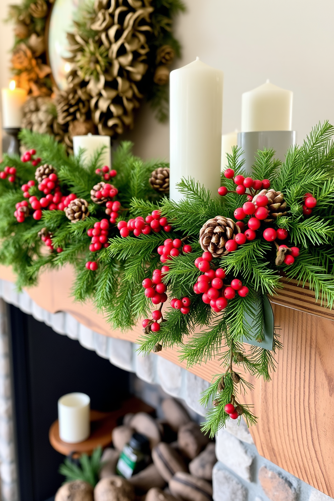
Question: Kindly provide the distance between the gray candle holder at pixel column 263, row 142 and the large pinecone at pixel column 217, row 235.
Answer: Roughly 29.8 cm.

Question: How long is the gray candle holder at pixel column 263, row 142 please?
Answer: Roughly 9.9 cm.

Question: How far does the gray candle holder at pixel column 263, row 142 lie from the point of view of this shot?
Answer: Roughly 102.4 cm.

